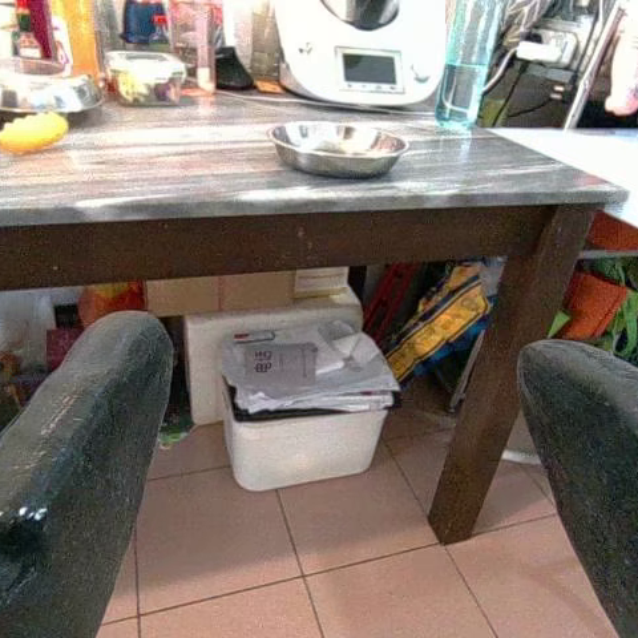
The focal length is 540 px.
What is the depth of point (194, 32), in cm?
89.0
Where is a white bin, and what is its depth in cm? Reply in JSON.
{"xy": [282, 452], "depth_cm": 104.9}
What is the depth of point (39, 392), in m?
0.072
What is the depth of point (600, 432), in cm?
7.7
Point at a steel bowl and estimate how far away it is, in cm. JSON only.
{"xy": [317, 158], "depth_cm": 54.5}
